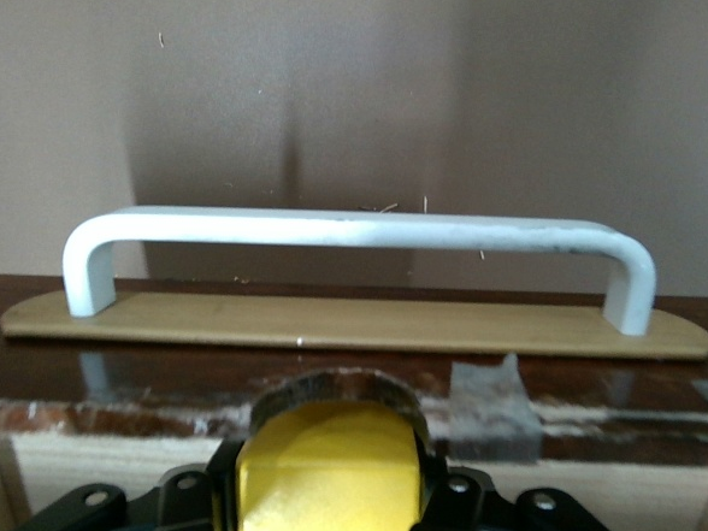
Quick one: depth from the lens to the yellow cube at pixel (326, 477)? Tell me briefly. It's 4.6 inches away.
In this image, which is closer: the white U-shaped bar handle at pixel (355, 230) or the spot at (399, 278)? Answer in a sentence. That would be the white U-shaped bar handle at pixel (355, 230).
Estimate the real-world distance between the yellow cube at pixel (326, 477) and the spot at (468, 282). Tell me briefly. Around 7.8 inches, point to point.
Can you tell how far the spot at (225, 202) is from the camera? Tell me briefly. About 11.1 inches from the camera.
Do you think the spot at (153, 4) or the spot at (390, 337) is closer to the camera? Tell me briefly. The nearer one is the spot at (390, 337).
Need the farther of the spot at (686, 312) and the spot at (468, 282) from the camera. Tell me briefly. The spot at (468, 282) is further away.
